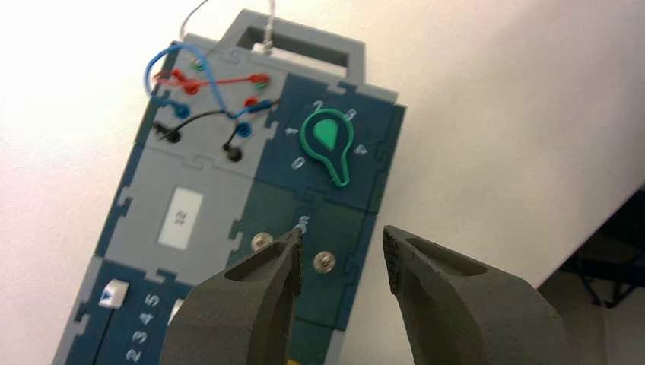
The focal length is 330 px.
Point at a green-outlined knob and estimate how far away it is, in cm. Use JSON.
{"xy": [328, 128], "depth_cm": 26.8}
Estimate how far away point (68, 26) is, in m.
0.391
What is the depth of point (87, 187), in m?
0.368
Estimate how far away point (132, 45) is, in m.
0.389
